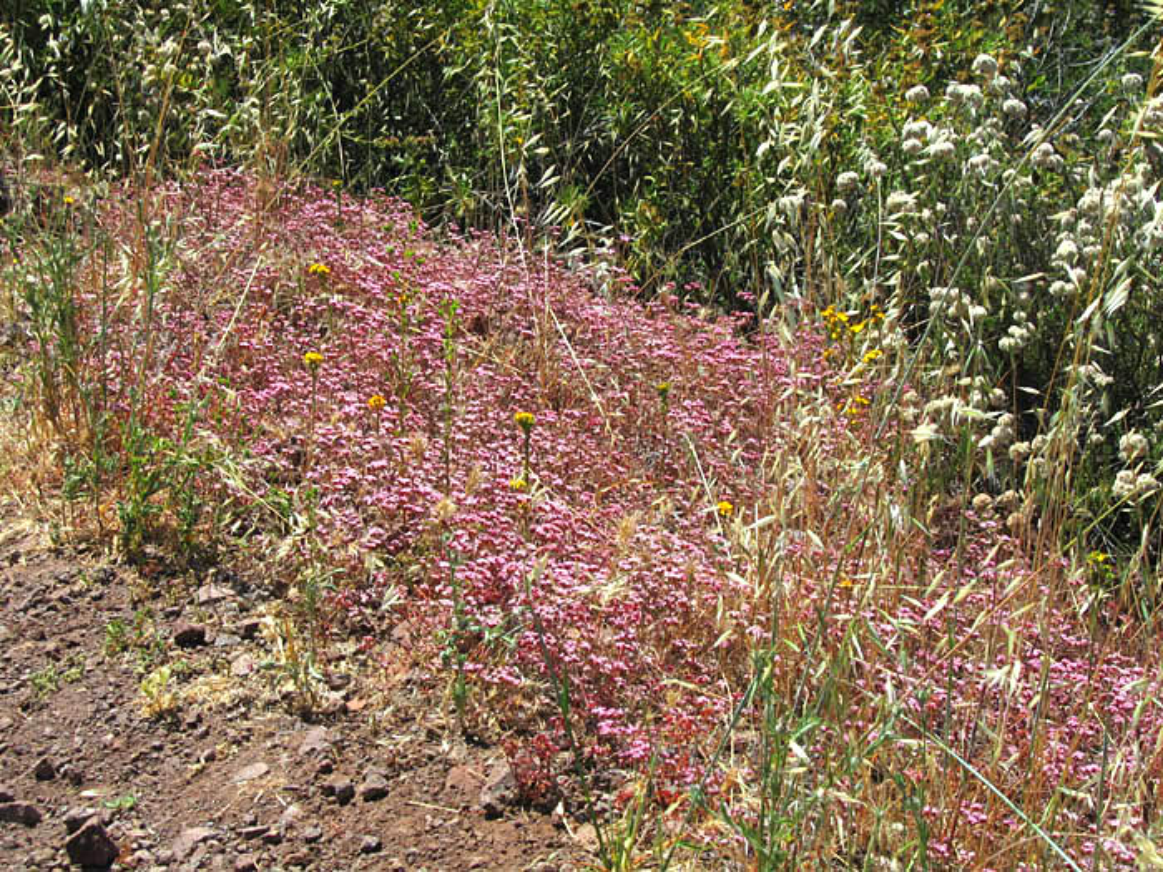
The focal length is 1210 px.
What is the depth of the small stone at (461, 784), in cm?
251.4
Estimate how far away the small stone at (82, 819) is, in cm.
235.0
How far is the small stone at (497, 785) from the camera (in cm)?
247.9
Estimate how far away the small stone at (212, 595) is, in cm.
306.1
